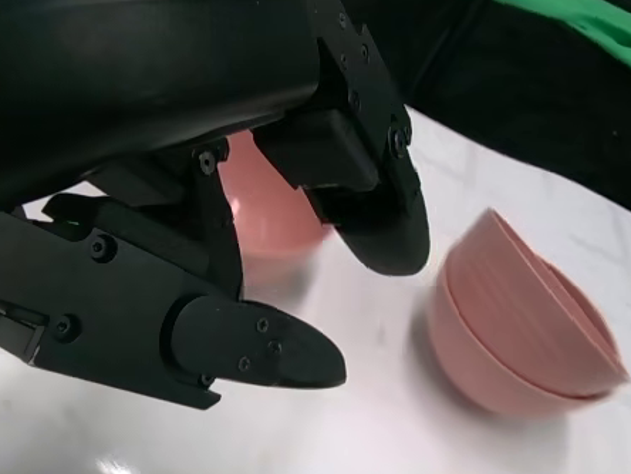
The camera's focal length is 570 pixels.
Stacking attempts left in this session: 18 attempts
Input: Give the depth of the surface at x=404, y=131 relative to the camera. Measure in inches. Number only.
Output: 5.4
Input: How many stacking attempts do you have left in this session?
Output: I have 18 attempts left in this session.
Input: Work out how far the surface at x=43, y=395 is from the camera's viewpoint. Measure in inches. Number only.
Output: 9.4
Input: Compute the depth of the surface at x=499, y=440 in camera coordinates. Measure in inches. Number only.
Output: 12.6
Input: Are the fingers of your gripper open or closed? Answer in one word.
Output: Open
Input: What depth would a depth sensor at the camera report for the bowl at x=269, y=205 in inches? Number only.
Output: 13.1
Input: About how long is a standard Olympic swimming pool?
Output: A standard Olympic swimming pool is 50 metres long.
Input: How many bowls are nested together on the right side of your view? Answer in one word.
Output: Two
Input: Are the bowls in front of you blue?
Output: No, they are pink.
